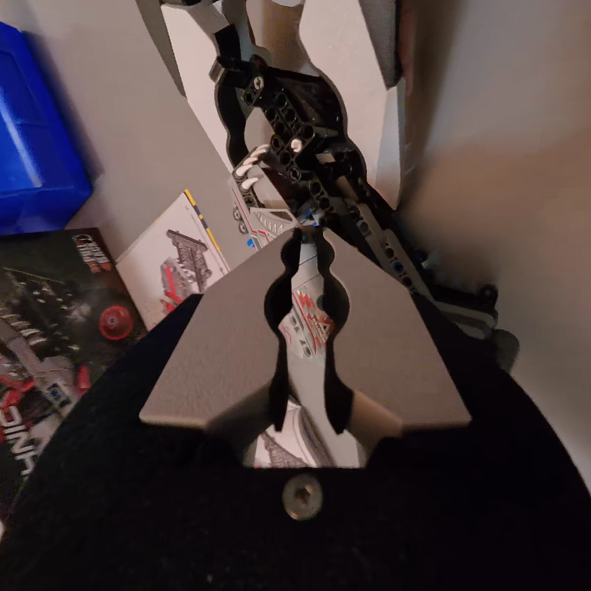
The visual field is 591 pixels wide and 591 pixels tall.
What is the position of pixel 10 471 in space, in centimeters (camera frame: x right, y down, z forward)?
(-18.1, 10.9, 23.0)

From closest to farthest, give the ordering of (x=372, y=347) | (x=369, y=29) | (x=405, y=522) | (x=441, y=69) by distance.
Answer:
(x=405, y=522) < (x=372, y=347) < (x=369, y=29) < (x=441, y=69)

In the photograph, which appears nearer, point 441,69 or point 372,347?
point 372,347

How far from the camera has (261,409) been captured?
0.072 m

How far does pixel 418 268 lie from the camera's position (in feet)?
0.551

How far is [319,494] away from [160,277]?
0.945ft

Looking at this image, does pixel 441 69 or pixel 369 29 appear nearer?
pixel 369 29

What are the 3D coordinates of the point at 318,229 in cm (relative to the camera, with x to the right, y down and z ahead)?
(1.0, -2.9, 13.7)

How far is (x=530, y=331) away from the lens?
0.171 meters

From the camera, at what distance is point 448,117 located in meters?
0.162

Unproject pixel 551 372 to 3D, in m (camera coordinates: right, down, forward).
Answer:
(0.131, 0.038, 0.171)

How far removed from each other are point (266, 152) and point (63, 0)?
0.289m

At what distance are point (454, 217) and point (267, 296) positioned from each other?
0.128 meters

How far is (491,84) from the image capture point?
149mm

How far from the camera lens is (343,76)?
0.119 m

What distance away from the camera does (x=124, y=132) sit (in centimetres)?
28.5

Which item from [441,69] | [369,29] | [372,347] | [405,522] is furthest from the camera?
[441,69]

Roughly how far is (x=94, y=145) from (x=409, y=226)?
0.986ft

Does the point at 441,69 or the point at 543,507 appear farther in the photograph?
the point at 441,69

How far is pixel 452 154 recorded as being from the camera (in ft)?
0.544

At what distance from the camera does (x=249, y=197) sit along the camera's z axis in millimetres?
171

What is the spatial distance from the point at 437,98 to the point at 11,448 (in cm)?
33.4

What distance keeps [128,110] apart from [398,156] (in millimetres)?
250
